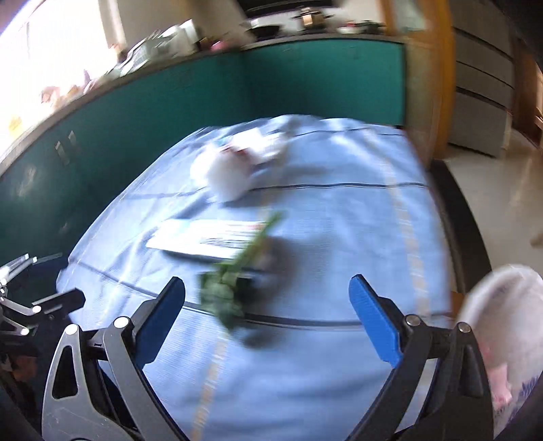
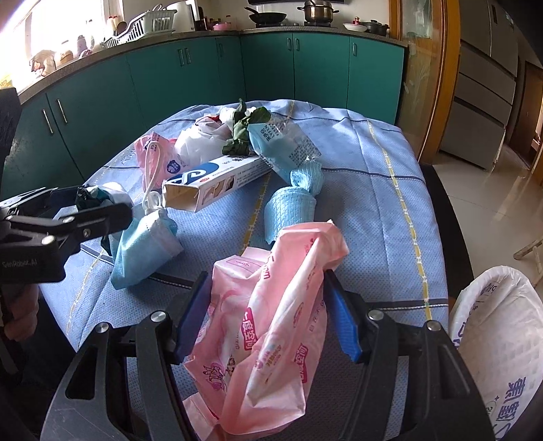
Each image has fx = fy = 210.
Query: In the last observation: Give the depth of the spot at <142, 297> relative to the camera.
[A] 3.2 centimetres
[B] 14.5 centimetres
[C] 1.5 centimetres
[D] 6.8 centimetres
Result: [B]
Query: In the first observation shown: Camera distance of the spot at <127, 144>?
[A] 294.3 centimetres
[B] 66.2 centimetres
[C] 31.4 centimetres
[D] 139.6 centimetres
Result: [B]
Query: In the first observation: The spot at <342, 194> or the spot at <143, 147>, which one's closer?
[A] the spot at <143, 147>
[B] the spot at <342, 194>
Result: [B]
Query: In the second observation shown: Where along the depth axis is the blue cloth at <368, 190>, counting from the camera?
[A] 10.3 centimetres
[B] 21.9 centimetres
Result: [B]
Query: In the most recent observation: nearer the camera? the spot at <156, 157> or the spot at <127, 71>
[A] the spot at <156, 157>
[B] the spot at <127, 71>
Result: [A]
